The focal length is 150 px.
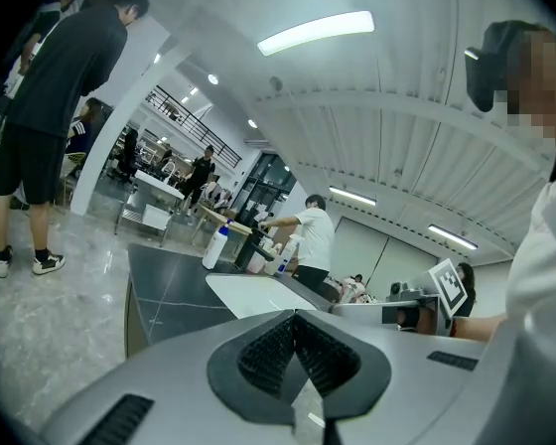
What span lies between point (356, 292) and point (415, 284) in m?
4.149

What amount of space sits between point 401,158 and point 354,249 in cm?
303.7

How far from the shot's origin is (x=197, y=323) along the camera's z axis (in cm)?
21.2

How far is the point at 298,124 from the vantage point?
2.495 m

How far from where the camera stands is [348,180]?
10.341 feet

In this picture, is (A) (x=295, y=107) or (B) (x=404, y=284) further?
(A) (x=295, y=107)

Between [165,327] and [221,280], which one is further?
[221,280]

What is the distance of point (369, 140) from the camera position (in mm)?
1917

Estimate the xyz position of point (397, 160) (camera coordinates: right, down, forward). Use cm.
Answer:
(184.1, -102.3, 186.9)

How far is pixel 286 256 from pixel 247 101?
2.845 metres

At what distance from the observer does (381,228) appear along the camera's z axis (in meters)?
3.846

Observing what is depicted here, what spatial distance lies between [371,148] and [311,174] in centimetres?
189.5

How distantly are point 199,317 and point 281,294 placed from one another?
1.248ft

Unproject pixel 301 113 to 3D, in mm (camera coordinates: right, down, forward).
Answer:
(350, -1820, 2214)

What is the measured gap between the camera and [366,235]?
4091mm

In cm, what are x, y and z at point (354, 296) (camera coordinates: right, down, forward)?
(200.0, 193.4, 334.6)

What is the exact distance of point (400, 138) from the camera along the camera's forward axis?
152.3 centimetres

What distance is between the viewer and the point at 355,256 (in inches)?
160.54

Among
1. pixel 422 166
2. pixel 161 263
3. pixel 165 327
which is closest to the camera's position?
pixel 165 327

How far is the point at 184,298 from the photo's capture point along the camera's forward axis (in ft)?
0.838

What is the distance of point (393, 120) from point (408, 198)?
5.511ft

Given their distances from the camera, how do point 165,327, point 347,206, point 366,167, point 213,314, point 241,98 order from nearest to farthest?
point 165,327 < point 213,314 < point 241,98 < point 366,167 < point 347,206

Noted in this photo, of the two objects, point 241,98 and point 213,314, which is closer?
point 213,314
